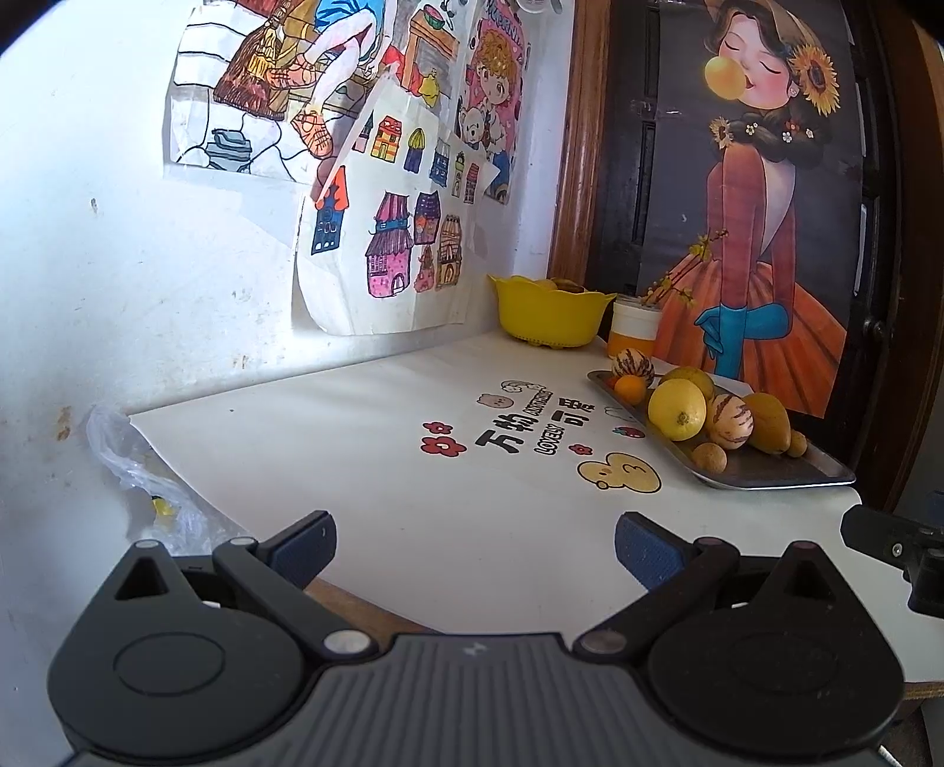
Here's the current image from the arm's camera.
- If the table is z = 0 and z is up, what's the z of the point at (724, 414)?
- 3.7 centimetres
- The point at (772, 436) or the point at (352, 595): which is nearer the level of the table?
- The point at (352, 595)
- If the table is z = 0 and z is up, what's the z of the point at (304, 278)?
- 9.6 centimetres
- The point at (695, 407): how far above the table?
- 3.9 centimetres
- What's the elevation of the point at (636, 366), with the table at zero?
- 3.5 centimetres
